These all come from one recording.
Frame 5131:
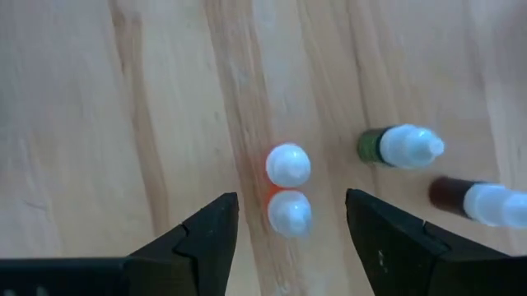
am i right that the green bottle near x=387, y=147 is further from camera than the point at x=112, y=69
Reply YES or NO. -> NO
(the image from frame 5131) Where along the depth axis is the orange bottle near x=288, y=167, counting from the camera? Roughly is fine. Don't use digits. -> ten centimetres
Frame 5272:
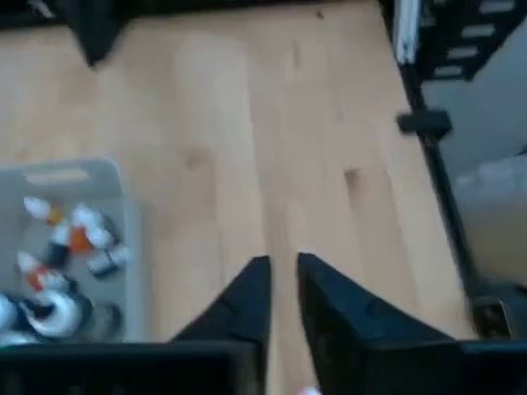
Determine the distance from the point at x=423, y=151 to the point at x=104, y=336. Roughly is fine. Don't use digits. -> thirty-seven centimetres
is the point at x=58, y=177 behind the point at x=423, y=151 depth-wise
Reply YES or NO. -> NO
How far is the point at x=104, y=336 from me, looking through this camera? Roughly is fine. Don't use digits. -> thirty-one centimetres
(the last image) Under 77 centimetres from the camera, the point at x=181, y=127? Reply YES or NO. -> YES
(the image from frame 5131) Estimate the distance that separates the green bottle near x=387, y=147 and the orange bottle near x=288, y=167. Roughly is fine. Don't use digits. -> four centimetres
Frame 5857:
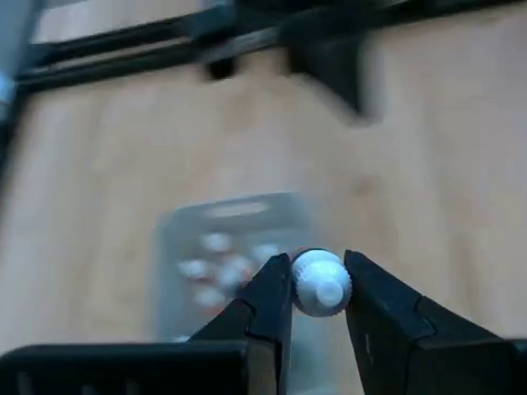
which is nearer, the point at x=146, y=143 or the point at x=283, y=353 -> the point at x=283, y=353
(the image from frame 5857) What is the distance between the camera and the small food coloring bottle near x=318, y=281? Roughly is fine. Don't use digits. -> nine centimetres
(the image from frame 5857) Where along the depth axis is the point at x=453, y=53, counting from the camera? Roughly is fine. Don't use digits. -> forty-one centimetres
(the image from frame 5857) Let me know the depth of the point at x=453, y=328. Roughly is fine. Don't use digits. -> six centimetres
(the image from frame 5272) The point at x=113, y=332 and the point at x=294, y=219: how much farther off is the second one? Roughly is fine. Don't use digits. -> five centimetres
